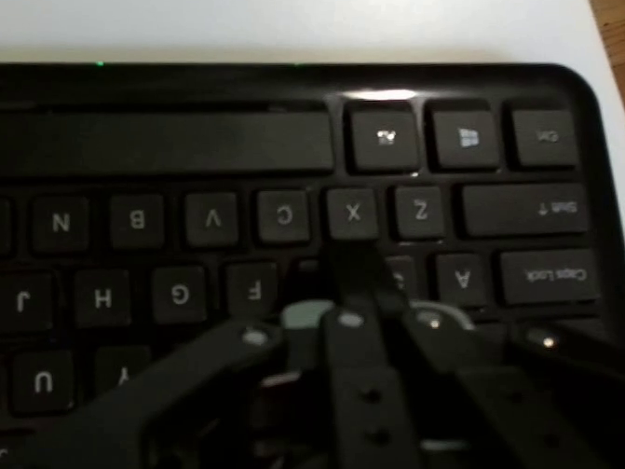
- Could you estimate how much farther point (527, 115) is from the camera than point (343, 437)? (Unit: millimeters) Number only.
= 114
